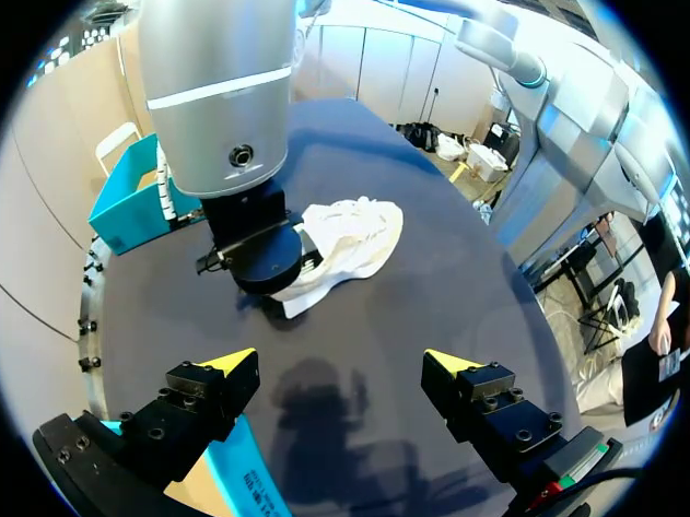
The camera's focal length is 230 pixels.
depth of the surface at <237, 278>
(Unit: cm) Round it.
Approximately 17 centimeters.
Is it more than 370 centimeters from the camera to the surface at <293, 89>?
No.
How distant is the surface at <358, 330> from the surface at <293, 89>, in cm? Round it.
Approximately 223 centimeters.
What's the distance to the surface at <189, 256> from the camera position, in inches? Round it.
Approximately 16 inches.
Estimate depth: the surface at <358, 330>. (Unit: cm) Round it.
Approximately 35 centimeters.
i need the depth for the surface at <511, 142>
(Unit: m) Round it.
Approximately 1.81 meters.
